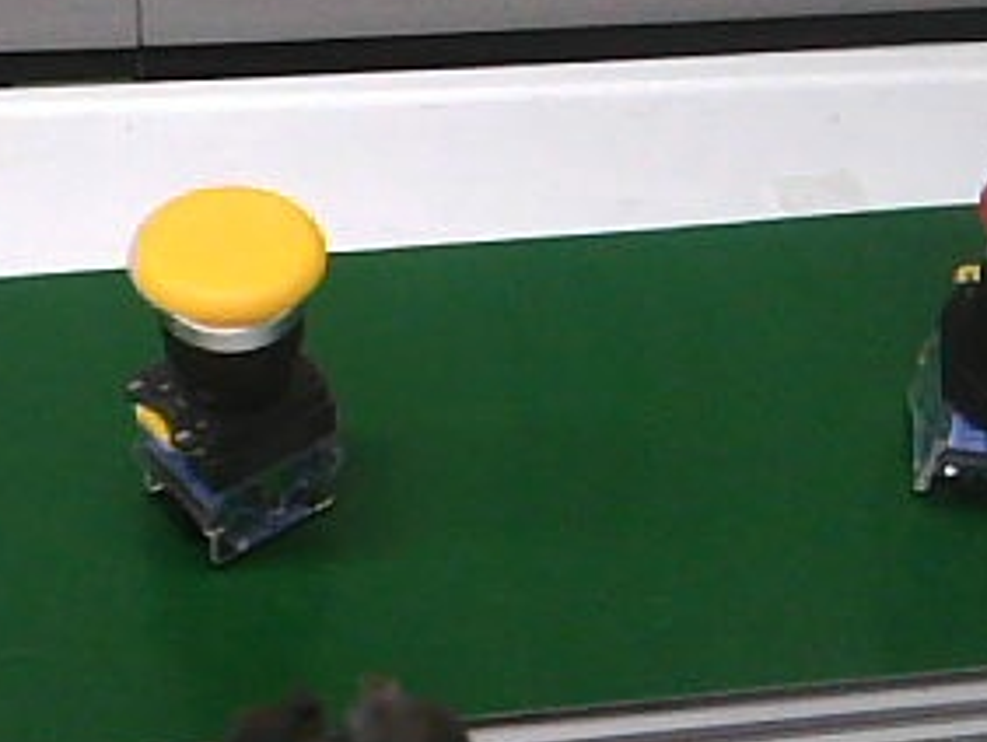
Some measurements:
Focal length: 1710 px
open gripper how much for the yellow button near <222, 257>?
Answer:
4 centimeters
